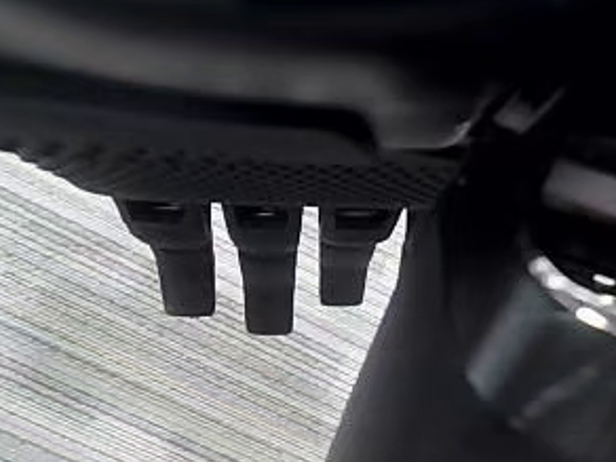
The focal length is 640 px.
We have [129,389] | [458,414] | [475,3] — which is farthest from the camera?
[129,389]

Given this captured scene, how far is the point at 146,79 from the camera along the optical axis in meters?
0.068

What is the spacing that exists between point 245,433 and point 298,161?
49.6 cm

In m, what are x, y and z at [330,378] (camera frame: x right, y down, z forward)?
(0.021, 0.134, 0.568)

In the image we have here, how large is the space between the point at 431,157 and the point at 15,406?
0.519m

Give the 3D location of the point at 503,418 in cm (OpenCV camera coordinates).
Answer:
(2.6, 2.5, 8.0)

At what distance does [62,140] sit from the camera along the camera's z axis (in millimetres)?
78

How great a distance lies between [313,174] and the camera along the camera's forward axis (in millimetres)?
83

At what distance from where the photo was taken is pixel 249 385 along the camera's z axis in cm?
55.2

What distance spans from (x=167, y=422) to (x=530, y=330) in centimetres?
49.7

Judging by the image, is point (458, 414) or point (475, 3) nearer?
point (475, 3)

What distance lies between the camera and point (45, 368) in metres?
0.524

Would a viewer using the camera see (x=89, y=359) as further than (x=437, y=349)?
Yes

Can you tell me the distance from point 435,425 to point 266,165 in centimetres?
4.2

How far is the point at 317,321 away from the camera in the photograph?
58.5 centimetres

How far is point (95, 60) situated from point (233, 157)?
0.065 ft

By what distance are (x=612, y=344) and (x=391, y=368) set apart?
0.108 ft

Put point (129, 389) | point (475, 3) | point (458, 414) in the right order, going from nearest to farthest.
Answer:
point (475, 3), point (458, 414), point (129, 389)

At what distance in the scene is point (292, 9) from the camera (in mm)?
58

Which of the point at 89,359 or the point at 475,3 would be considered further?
the point at 89,359

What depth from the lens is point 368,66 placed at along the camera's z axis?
63 millimetres

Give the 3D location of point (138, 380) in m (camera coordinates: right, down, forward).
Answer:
(-0.143, 0.127, 0.535)

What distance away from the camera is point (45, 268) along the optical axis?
55.2cm
